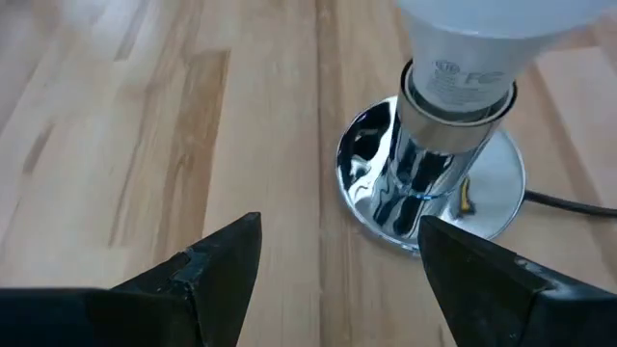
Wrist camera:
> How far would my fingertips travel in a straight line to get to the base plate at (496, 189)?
11.2 centimetres.
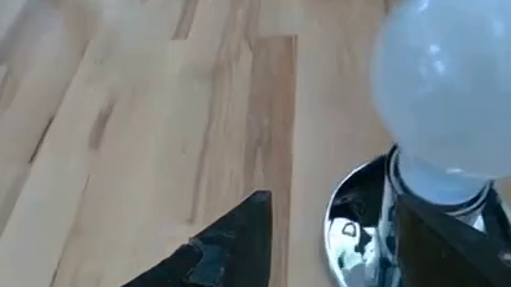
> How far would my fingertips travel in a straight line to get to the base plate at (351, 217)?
12.3 centimetres.
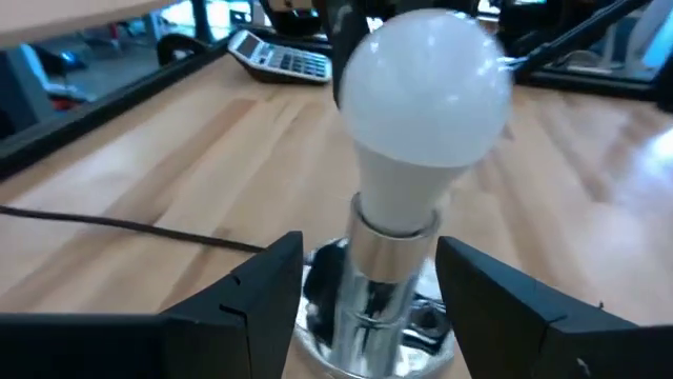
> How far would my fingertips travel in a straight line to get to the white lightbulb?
5.2 centimetres.
